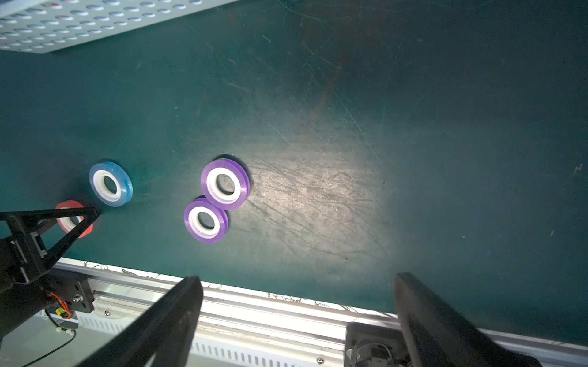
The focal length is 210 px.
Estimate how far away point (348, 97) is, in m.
0.181
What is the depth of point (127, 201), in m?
0.262
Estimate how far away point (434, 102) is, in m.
0.170
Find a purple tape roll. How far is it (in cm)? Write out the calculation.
Position in the image: (223, 166)
Edges: (206, 165), (243, 202)
Apparent span = sqrt((243 - 206)^2 + (202 - 165)^2) = 52 px
True span: about 5.4 cm
Distance from the camera = focal length * true span / apparent span = 210 * 5.4 / 52 = 21.8 cm
